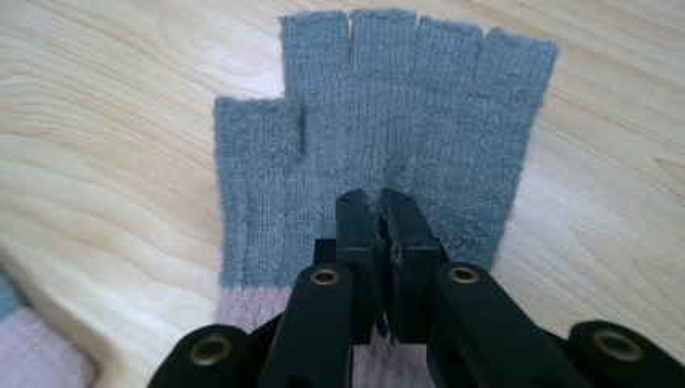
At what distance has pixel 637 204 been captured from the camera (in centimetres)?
17.7

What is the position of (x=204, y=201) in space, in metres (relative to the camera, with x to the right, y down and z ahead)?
(-0.074, 0.003, 0.190)

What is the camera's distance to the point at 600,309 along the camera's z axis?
16.7 centimetres

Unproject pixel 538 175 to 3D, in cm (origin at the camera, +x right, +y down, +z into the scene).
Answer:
(10.4, -1.0, 18.3)

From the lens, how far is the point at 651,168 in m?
0.181

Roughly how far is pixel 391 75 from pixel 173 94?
0.501 ft

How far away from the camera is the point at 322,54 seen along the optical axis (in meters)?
0.107

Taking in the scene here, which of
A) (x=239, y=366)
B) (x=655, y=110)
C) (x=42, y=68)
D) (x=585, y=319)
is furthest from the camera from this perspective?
(x=42, y=68)

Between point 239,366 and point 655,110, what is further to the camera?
point 655,110

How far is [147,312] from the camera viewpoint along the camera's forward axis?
0.177m

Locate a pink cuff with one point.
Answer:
[252, 306]

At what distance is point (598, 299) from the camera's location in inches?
6.62

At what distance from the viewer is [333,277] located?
0.228 feet

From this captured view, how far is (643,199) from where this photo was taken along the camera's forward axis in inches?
7.00

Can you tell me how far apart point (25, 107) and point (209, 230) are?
14.0 cm

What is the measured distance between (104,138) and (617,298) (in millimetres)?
285

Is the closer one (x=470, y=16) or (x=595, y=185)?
(x=595, y=185)

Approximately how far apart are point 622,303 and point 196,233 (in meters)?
0.215
